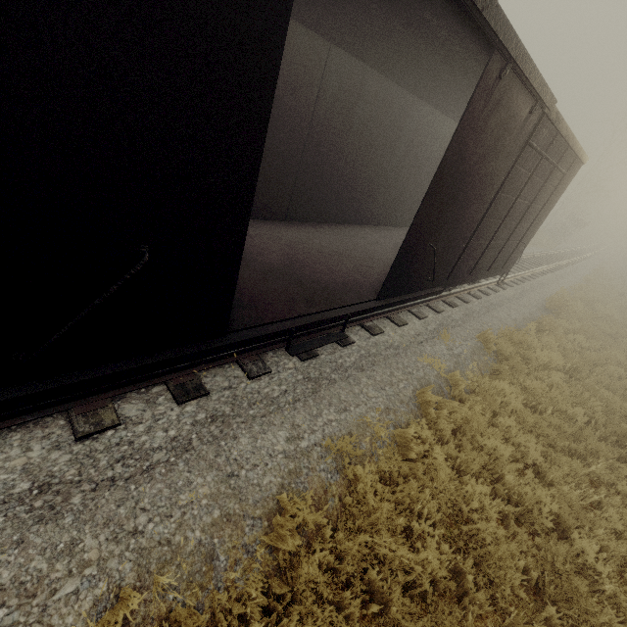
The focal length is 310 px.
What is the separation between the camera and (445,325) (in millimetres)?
8484

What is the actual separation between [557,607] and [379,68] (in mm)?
9186

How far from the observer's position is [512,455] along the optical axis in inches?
216

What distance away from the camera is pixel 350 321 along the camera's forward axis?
21.9 feet

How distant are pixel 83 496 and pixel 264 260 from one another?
3.69 meters

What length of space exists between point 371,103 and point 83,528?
28.2 feet

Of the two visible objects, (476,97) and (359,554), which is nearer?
(359,554)

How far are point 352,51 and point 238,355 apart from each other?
6025 mm

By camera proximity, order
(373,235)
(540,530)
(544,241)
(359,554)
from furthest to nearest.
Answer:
(544,241) > (373,235) > (540,530) > (359,554)

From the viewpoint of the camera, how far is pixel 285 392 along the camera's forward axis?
186 inches

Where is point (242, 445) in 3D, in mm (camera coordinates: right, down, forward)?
(-881, 1635, 3891)

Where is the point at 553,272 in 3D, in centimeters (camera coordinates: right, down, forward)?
(1539, -261, 2014)

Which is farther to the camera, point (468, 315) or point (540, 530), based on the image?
point (468, 315)

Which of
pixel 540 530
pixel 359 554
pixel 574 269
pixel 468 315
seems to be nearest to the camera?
pixel 359 554

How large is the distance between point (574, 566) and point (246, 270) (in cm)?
624

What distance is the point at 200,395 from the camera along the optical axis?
4.07 metres

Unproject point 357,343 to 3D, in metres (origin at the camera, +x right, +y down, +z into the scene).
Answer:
(0.88, 0.60, 6.32)

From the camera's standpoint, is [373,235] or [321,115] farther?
[373,235]

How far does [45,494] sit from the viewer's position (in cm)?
282

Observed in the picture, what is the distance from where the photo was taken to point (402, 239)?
9.44m

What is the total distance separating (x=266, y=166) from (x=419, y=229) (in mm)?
3434

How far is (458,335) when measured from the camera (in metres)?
8.41

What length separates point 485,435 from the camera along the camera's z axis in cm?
582
